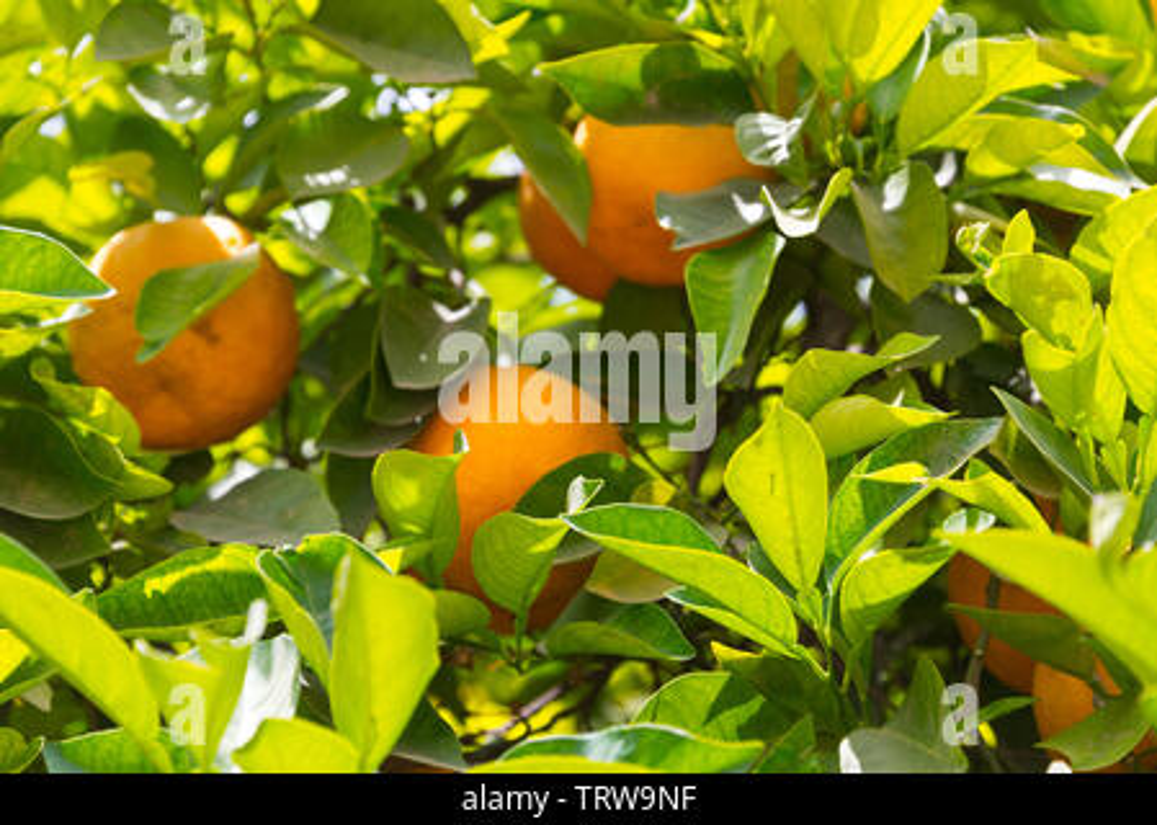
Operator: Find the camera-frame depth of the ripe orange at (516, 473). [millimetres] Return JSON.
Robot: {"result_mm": 729}
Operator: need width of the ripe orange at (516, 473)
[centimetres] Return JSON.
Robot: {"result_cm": 6.9}
